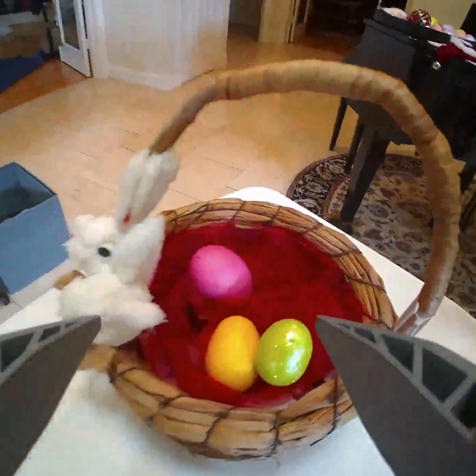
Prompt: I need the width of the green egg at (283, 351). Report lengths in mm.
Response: Around 34 mm, I'd say.

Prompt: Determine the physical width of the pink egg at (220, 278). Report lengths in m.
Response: Approximately 0.048 m.

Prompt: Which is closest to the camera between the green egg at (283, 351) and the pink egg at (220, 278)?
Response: The nearer one is the green egg.

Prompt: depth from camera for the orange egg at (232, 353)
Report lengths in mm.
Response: 224 mm, roughly.

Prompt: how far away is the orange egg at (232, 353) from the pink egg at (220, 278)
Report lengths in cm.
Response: Looks like 5.6 cm.

